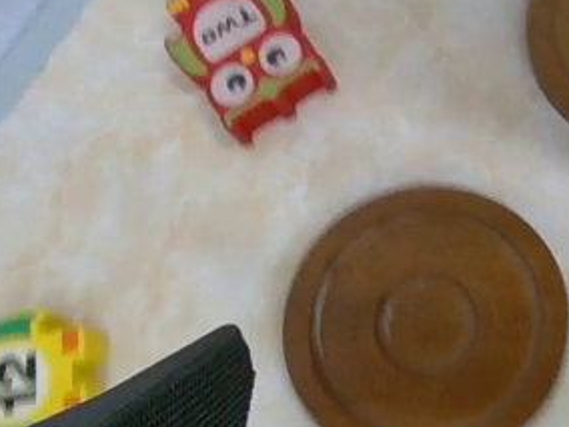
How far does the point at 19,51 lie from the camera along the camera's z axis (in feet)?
1.398

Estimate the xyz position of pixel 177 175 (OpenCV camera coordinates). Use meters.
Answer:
(-0.042, -0.016, 0.385)

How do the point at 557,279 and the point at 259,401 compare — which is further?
the point at 259,401

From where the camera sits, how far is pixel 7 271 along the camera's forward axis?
0.396 metres

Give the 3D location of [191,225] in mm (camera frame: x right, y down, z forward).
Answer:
(-36, 5, 377)

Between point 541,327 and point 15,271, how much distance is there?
22.0 centimetres

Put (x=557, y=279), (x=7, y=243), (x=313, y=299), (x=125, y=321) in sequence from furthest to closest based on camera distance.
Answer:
(x=7, y=243) → (x=125, y=321) → (x=313, y=299) → (x=557, y=279)

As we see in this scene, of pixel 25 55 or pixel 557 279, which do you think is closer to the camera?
pixel 557 279

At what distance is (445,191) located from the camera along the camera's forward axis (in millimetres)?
339

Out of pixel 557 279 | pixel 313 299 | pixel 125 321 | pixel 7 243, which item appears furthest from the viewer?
pixel 7 243

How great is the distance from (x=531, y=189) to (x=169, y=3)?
6.81 inches

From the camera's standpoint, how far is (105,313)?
377 millimetres

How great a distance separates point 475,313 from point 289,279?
7.8 cm

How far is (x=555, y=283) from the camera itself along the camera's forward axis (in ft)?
1.028

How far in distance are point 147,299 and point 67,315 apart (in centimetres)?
3.4

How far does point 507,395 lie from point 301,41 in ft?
0.544

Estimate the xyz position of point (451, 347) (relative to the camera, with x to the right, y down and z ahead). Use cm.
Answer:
(6.3, 5.1, 32.1)

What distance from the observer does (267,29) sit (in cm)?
37.2

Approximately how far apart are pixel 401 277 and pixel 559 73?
10.5 cm

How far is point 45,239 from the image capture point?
0.395m

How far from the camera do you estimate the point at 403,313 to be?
330 millimetres

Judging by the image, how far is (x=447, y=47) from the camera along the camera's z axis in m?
0.365
